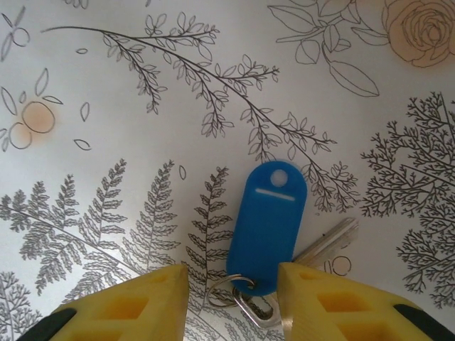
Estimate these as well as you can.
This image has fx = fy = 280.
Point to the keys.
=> [269, 213]
